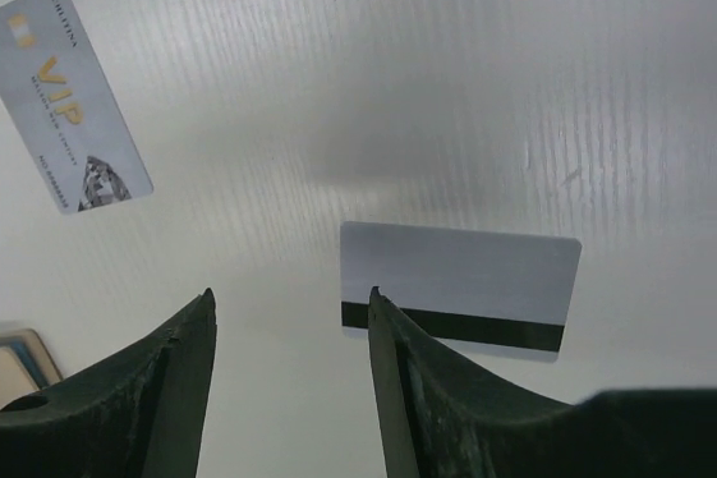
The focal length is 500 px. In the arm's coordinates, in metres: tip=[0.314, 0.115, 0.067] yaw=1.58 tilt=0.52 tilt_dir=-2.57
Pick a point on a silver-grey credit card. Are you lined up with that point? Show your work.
Silver-grey credit card: pixel (33, 47)
Spot straight below the gripper: (335, 234)
Offset right in the picture ~ -0.121 m
Offset up in the picture ~ 0.068 m
Picture right, in the arm's axes = (cos(yaw), sin(yaw)) = (cos(1.58), sin(1.58)) = (-0.009, 1.000)
Picture up, in the arm's axes = (-sin(yaw), cos(yaw)) = (-1.000, -0.009)
Move = offset right * picture right + offset up * picture up = -0.121 * (-0.009, 1.000) + 0.068 * (-1.000, -0.009) = (-0.067, -0.122) m
New position = tip + move = (0.314, 0.115) + (-0.067, -0.122) = (0.247, -0.007) m
Length of the move = sqrt((-0.067)**2 + (-0.122)**2) = 0.139 m
Lined up (within 0.02 m)? 0.139 >= 0.02, so no
